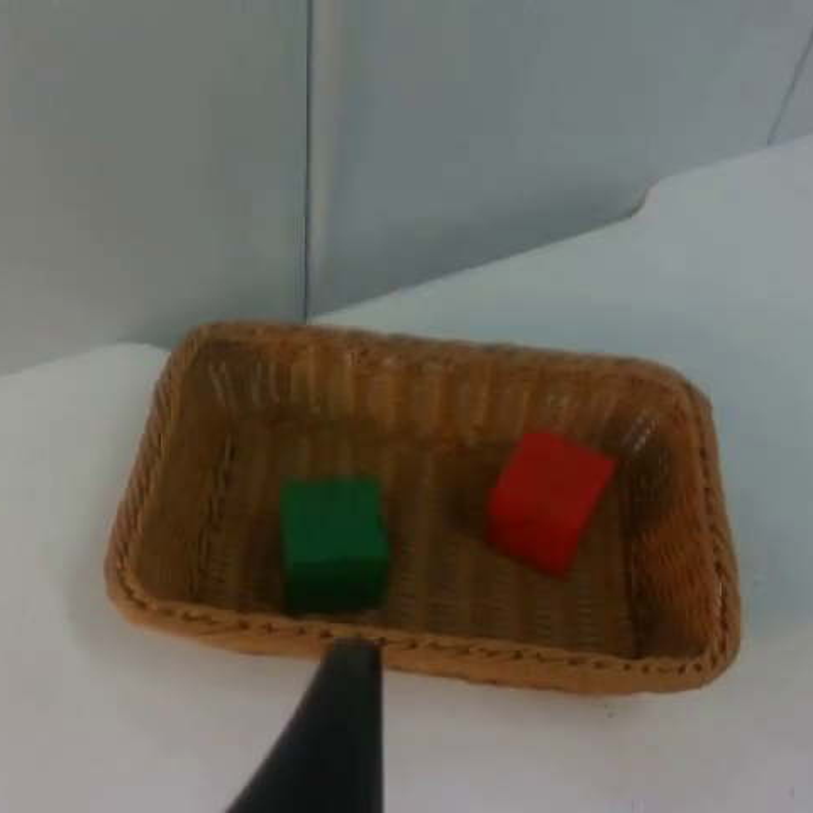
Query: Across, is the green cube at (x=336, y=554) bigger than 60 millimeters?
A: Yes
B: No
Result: B
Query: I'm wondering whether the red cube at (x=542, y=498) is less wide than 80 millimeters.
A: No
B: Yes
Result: B
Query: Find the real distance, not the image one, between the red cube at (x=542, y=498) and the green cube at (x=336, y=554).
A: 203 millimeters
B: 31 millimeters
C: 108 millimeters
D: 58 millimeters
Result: C
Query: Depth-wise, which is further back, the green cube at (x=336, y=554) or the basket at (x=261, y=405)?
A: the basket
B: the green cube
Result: A
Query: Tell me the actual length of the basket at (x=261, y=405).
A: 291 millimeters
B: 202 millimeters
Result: A
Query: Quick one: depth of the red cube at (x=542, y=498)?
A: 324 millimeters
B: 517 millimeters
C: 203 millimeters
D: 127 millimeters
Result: B
